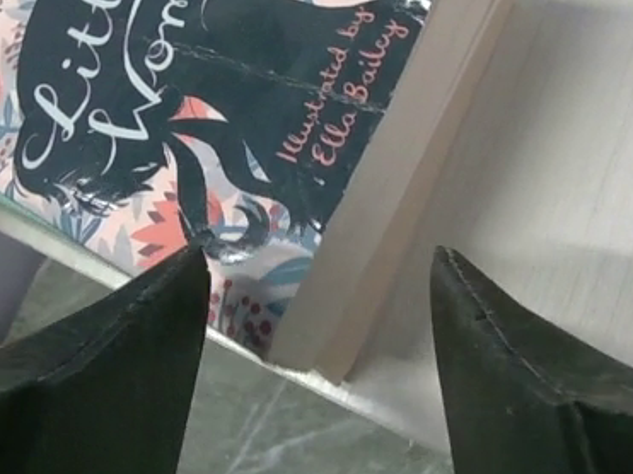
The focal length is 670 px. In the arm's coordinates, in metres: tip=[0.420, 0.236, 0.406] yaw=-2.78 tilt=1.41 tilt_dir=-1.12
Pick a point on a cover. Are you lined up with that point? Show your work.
Cover: pixel (174, 63)
Going straight down, the gripper lands at: (331, 274)
Error right in the picture ≈ -0.044 m
Error up in the picture ≈ 0.066 m
Picture right, in the arm's axes = (cos(yaw), sin(yaw)) = (cos(-2.78), sin(-2.78)) = (-0.935, -0.354)
Picture up, in the arm's axes = (-sin(yaw), cos(yaw)) = (0.354, -0.935)
Move = error right × picture right + error up × picture up = -0.044 × (-0.935, -0.354) + 0.066 × (0.354, -0.935) = (0.065, -0.046) m
New position = tip + move = (0.420, 0.236) + (0.065, -0.046) = (0.485, 0.190) m
Distance to move = √(0.065² + (-0.046)²) = 0.080 m
Lined up (within 0.02 m)? 0.080 ≥ 0.02, so no
